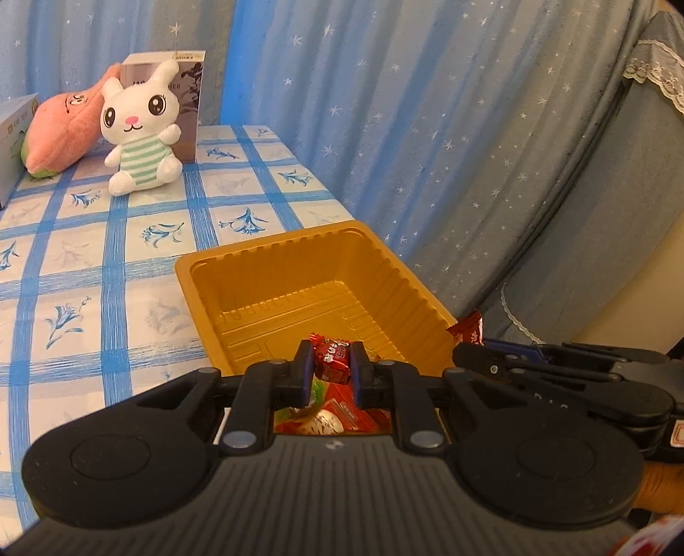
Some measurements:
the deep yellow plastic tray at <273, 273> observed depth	13 in
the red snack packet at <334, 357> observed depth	6 in
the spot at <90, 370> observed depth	8 in
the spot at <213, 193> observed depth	17 in
